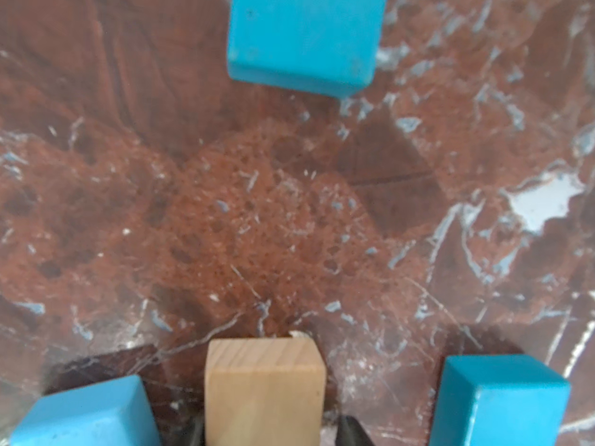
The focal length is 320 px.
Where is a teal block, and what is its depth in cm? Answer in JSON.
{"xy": [306, 12], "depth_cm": 6.1}
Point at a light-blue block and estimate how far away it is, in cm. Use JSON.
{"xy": [503, 395], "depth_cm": 8.6}
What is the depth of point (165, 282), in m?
0.085
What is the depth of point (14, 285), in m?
0.082
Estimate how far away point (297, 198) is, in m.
0.083
